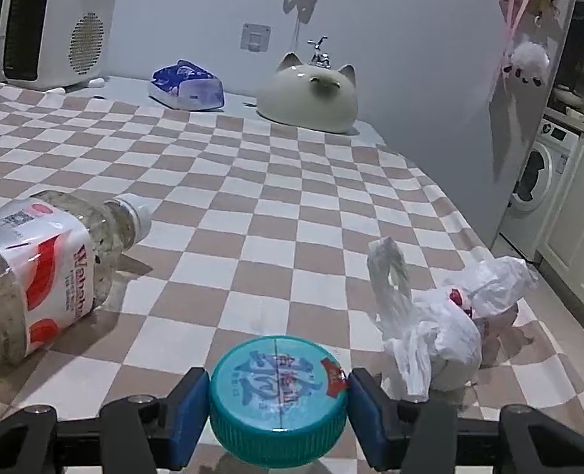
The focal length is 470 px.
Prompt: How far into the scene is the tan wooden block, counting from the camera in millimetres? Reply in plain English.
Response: This photo doesn't show any tan wooden block.

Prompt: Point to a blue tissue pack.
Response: (187, 93)

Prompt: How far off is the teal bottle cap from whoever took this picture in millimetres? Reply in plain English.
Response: Along the camera's viewing axis, the teal bottle cap is 128 millimetres out.

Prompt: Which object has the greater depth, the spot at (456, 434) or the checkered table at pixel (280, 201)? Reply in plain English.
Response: Of the spot at (456, 434) and the checkered table at pixel (280, 201), the one farther from the camera is the checkered table at pixel (280, 201).

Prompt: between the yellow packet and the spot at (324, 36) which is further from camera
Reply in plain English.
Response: This image doesn't seem to have a yellow packet in it.

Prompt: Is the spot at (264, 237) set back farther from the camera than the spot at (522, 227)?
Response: No

